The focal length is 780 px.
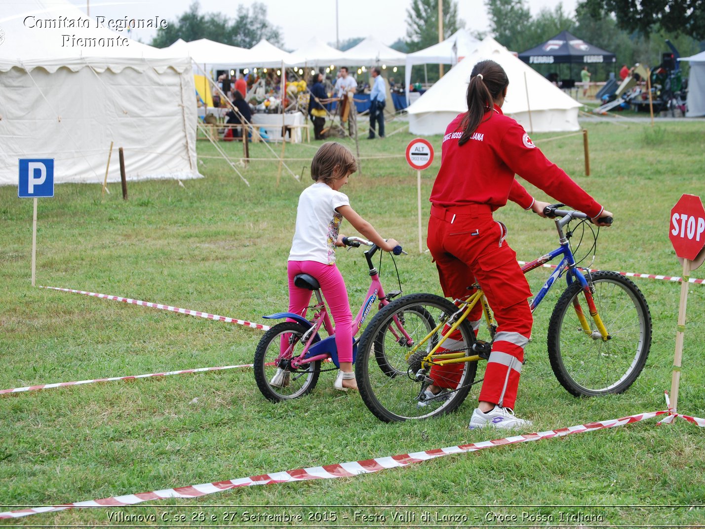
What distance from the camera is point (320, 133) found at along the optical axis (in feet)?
83.2

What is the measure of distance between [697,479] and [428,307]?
5.58 ft

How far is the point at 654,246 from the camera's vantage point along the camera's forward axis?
9.53 m

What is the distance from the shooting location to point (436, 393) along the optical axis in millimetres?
4791

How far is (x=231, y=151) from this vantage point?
73.9 ft

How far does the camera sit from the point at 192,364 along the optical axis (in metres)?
5.72

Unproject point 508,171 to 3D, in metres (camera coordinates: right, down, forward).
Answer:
(0.87, -0.52, 4.36)

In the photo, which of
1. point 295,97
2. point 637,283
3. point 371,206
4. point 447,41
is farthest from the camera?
point 447,41

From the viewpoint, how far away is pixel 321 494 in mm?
3692

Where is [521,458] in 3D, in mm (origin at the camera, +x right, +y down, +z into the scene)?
(873, 999, 4016)

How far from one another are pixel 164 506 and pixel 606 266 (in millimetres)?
6282

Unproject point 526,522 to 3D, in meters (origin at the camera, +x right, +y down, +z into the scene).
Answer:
(0.77, 1.14, 3.44)

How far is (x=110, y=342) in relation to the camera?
634cm

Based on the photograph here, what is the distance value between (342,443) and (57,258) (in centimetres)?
645

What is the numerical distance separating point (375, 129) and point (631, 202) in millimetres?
15029

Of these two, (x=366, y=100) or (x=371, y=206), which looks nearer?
(x=371, y=206)

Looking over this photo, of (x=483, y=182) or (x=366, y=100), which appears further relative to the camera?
(x=366, y=100)

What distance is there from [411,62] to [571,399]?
32.5 m

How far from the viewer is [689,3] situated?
1280 inches

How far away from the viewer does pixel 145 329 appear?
6659mm

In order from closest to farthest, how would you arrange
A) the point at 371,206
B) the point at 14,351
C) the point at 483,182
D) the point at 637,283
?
the point at 483,182 < the point at 14,351 < the point at 637,283 < the point at 371,206

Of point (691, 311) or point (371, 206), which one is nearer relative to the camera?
point (691, 311)

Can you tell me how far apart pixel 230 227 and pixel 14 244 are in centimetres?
295
